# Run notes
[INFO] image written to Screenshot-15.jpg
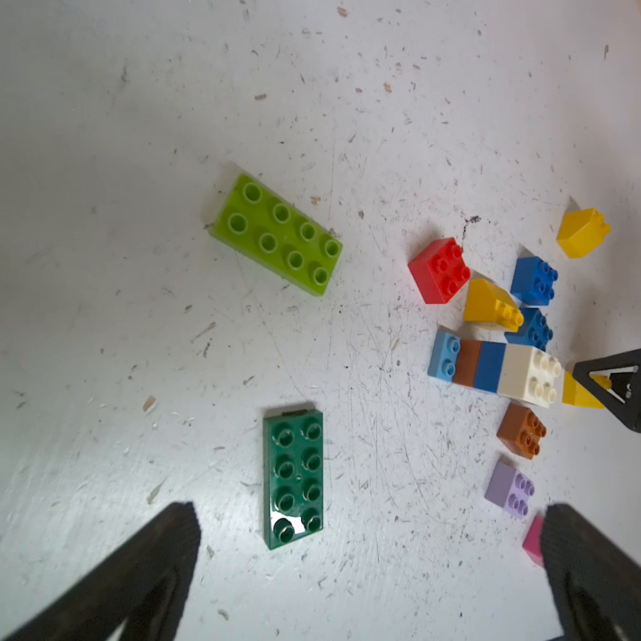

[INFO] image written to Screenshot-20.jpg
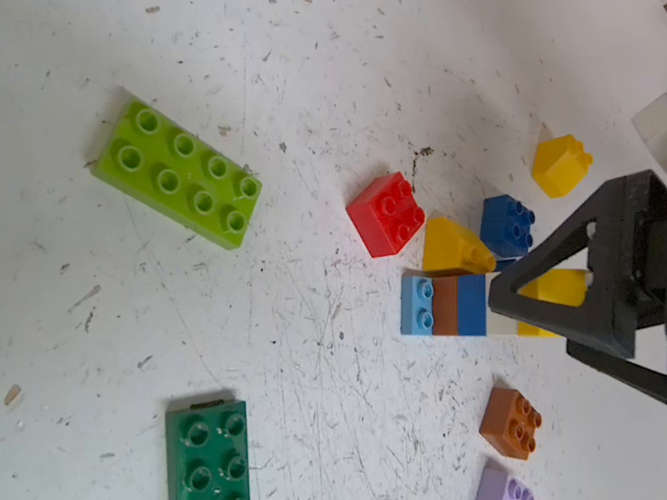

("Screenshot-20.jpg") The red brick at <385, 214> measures 36 millimetres across.
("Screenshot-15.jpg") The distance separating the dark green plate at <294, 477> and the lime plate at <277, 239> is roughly 118 millimetres.
